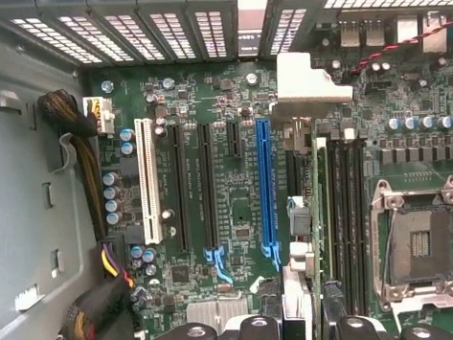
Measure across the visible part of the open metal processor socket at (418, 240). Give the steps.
Physical span ≈ 8.0 cm
Opposite edges: (416, 190), (421, 295)
Apparent span = √((421 − 416)² + (295 − 190)²) = 105 px
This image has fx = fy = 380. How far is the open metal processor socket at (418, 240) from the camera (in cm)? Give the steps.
Distance from the camera = focal length × physical span ÷ apparent span = 380 × 8.0 ÷ 105 = 29.0 cm
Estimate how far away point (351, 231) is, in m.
0.280
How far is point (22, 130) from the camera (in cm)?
18.6
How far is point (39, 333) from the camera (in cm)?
18.8
